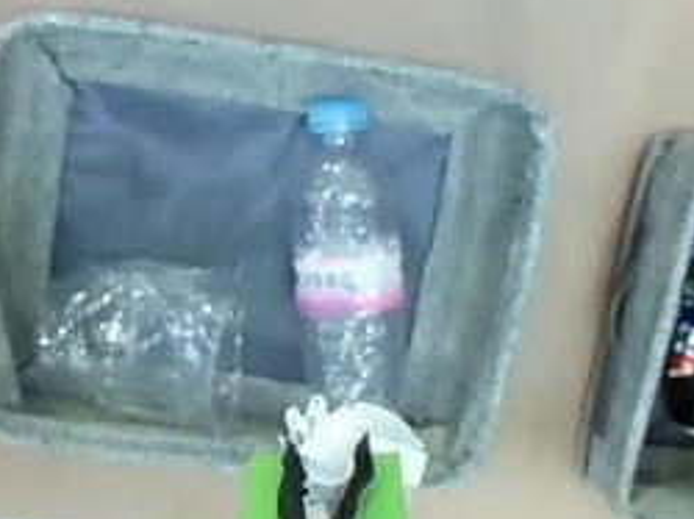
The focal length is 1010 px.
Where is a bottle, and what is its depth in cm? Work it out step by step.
Pixel: (345, 242)
Edge pixels: (295, 252), (398, 252)
Span in pixels = 398 - 295 = 103 px
Real span ~ 5.4 cm
Depth = focal length * real span / span in pixels = 1010 * 5.4 / 103 = 53.0 cm
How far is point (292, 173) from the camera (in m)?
0.560
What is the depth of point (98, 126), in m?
0.549
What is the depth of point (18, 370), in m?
0.557
